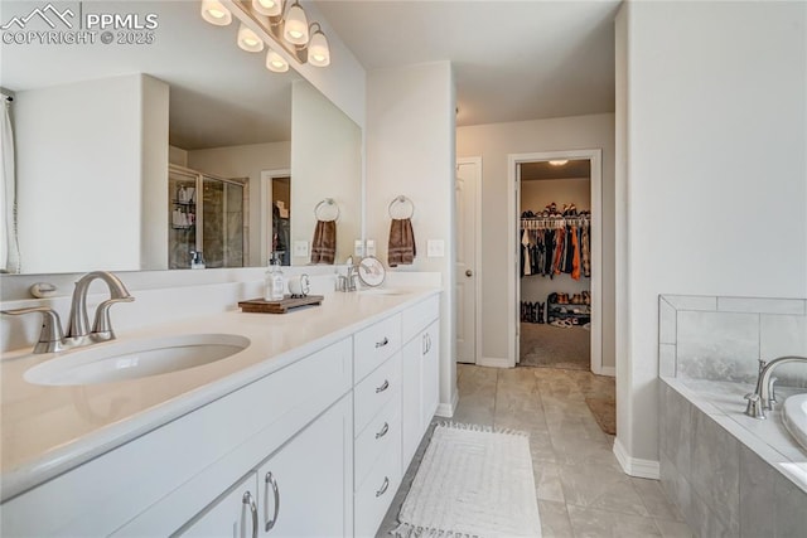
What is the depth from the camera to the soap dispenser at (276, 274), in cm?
142.1
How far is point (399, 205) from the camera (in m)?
2.51
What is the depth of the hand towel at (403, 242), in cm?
241.8
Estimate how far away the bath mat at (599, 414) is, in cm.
241.1
